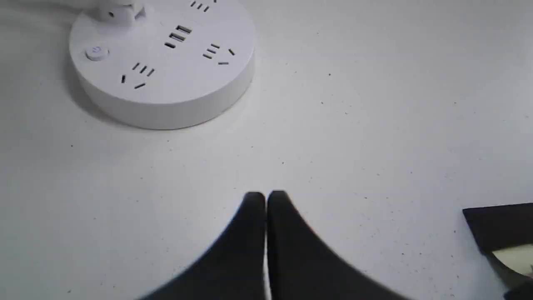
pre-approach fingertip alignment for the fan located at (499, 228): Right by 0.17 meters and down by 0.09 meters.
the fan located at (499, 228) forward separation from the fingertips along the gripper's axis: 0.12 meters.
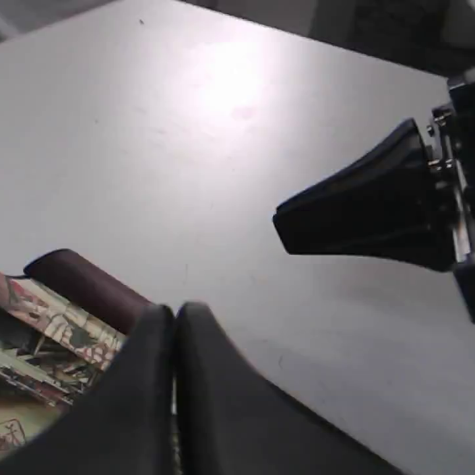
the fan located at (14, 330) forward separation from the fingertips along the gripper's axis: 0.12 meters.
